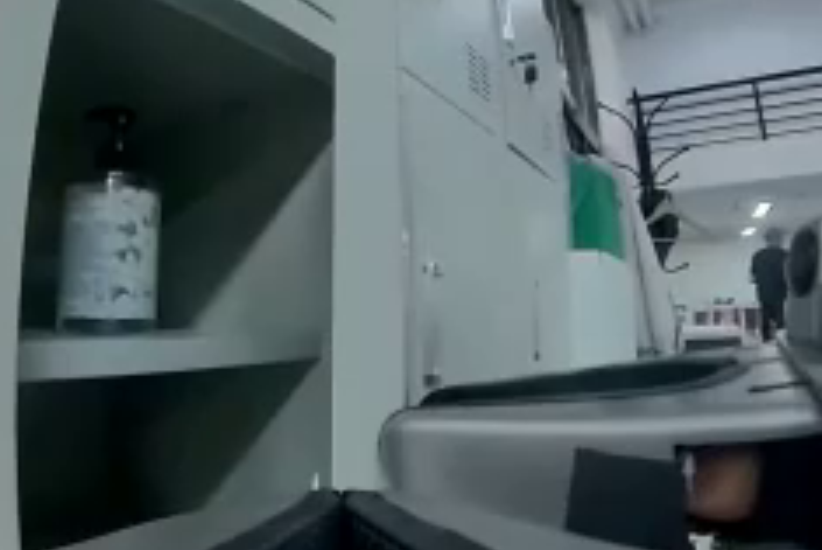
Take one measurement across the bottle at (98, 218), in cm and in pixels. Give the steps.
Actual span ≈ 6.7 cm
Opposite edges: (64, 217), (158, 221)
Apparent span = √((158 - 64)² + (221 - 217)²) = 94 px
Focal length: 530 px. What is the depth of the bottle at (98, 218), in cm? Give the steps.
Distance = focal length × actual span / apparent span = 530 × 6.7 / 94 = 37.8 cm
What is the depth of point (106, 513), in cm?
57.3
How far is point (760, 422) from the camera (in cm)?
7.6
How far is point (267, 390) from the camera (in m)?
0.461
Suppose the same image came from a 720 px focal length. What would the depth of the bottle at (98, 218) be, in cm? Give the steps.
Distance = focal length × actual span / apparent span = 720 × 6.7 / 94 = 51.3 cm
